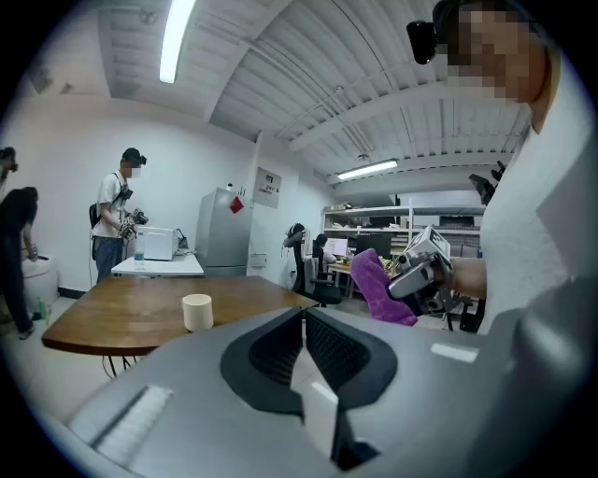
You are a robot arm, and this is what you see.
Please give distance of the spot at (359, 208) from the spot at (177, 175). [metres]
3.48 metres.
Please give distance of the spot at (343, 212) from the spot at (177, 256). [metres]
3.28 metres.
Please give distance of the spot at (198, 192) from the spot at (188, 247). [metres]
0.81 metres.
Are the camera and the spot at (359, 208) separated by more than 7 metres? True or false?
False.
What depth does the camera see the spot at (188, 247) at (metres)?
1.64 metres.
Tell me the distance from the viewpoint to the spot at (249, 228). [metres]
1.79 metres.
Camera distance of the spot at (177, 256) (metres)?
1.18 metres.
